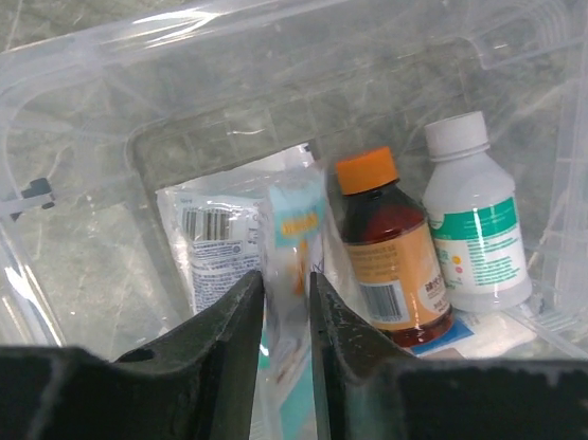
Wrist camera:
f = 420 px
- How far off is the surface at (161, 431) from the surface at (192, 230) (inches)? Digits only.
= 5.9
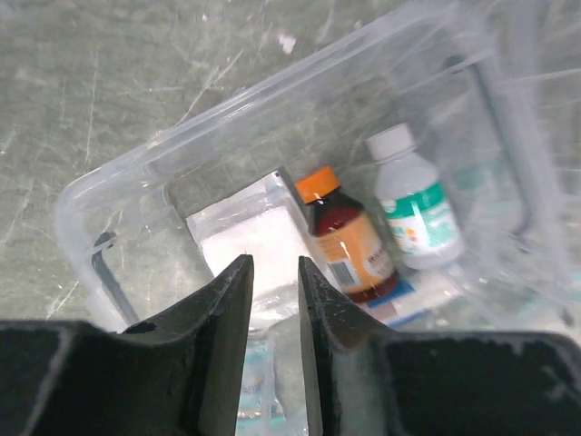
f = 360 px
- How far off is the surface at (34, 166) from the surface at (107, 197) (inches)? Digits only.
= 2.5
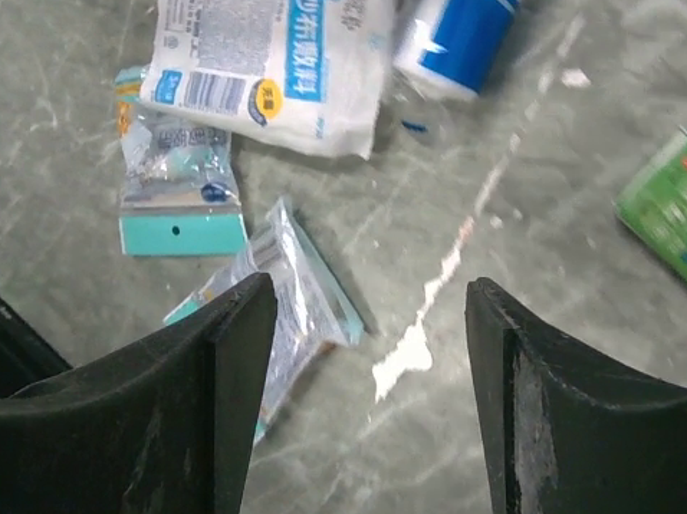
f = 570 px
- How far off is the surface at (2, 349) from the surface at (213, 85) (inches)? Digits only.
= 8.9
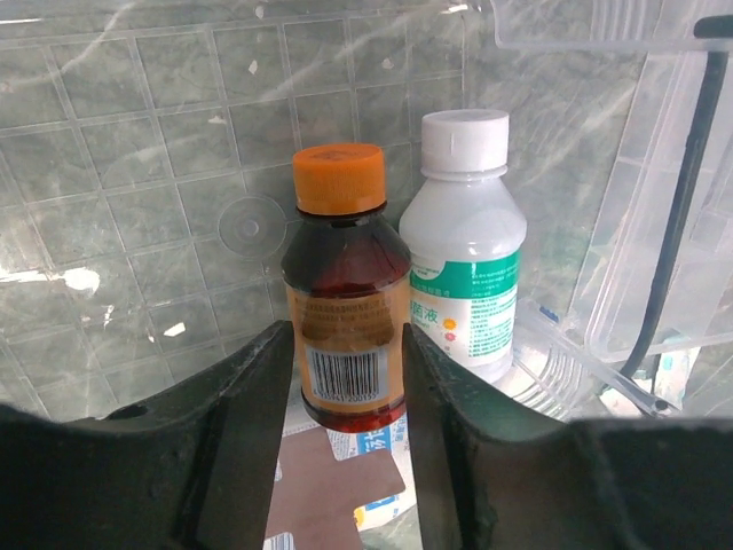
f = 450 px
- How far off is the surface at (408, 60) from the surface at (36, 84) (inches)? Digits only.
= 4.6
